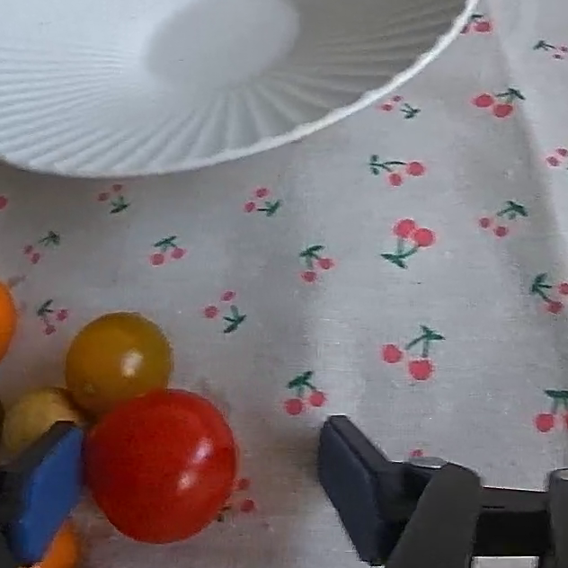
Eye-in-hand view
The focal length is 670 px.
**Question:** Planning a pinch grasp: is the red tomato at (158, 457) narrower than the 2 cm finger gap?
**Answer:** no

**Question:** How far is the red tomato at (158, 457) from me, looking through this camera? In centimeters, please. Just the number.
**Answer:** 14.9

**Question:** The white ribbed bowl at (224, 10) is how far from the red tomato at (158, 457)? In centimeters, please. Just the number.
**Answer:** 20.3

